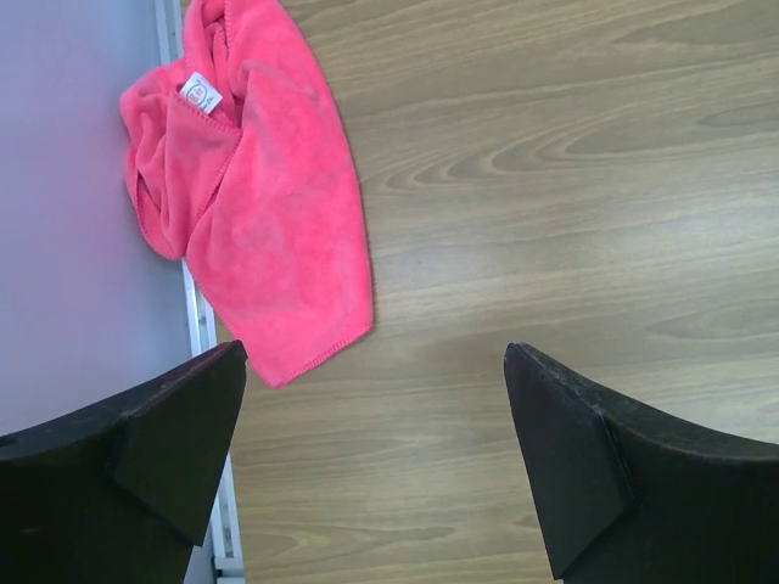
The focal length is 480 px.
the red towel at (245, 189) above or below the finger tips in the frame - Above
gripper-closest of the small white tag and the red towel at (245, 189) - The red towel
